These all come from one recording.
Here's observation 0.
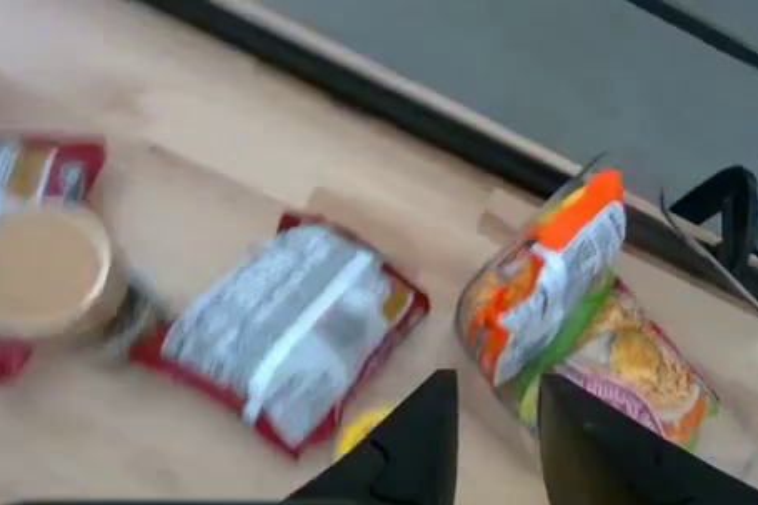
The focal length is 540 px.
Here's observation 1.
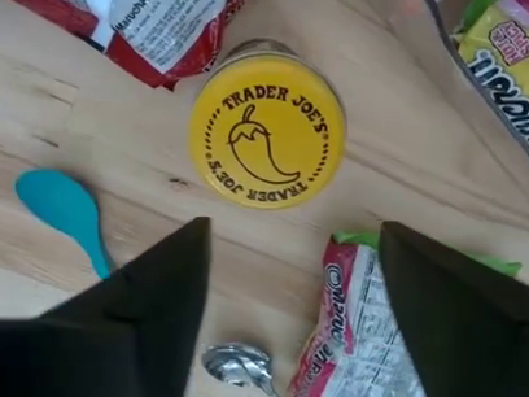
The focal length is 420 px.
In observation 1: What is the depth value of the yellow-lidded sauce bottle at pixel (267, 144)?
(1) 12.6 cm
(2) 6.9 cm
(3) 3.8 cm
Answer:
1
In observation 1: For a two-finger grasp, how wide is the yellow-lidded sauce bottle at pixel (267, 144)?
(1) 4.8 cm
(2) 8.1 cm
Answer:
1
